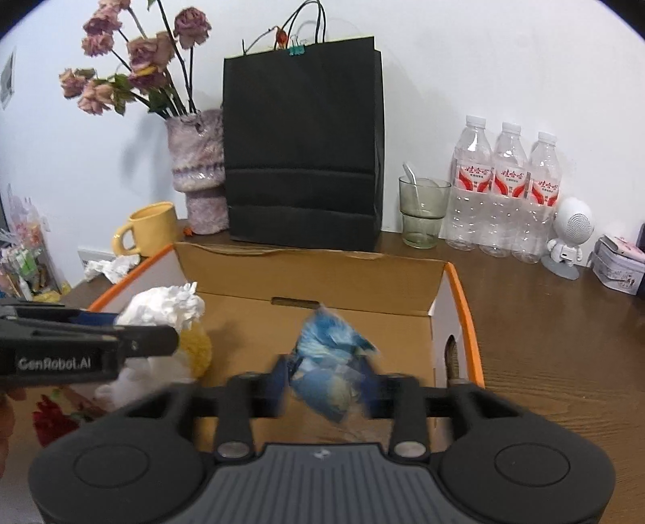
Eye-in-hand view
The distance between the lens and the toy robot speaker located at column 571, row 238 is 374 millimetres.
The distance between the lens and the blue wrapper located at column 331, row 363 is 124 millimetres.
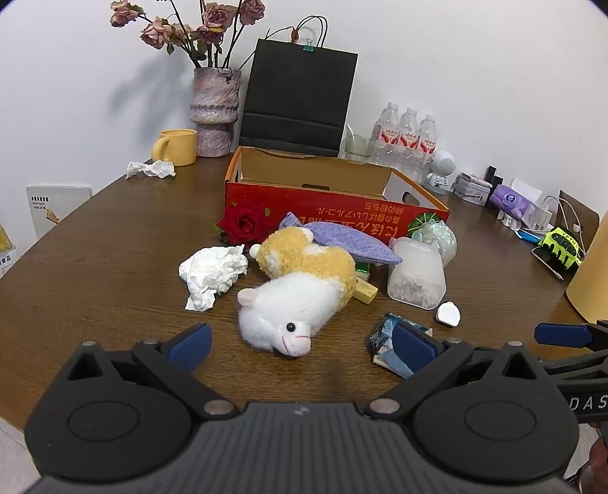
The distance between the lens and the crumpled white tissue located at column 213, row 272 is 250 millimetres.
The distance between the lens and the surface at column 105, row 247 is 295 millimetres.
